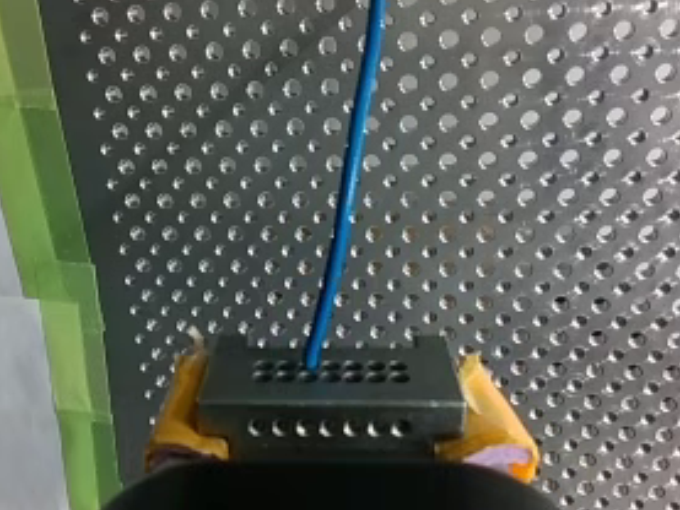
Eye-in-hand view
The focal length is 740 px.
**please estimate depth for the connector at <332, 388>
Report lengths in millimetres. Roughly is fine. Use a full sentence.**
The image puts the connector at <332, 388> at a depth of 125 millimeters.

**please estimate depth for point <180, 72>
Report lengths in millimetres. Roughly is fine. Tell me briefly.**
The image puts point <180, 72> at a depth of 393 millimeters.

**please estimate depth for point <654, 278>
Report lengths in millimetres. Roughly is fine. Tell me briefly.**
The image puts point <654, 278> at a depth of 392 millimeters.

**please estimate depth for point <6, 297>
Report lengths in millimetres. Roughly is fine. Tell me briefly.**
The image puts point <6, 297> at a depth of 464 millimeters.

